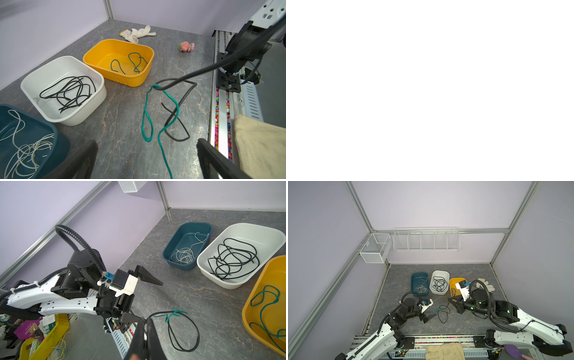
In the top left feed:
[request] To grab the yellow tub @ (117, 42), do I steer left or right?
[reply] left
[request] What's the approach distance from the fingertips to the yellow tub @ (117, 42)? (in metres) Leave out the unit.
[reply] 0.401
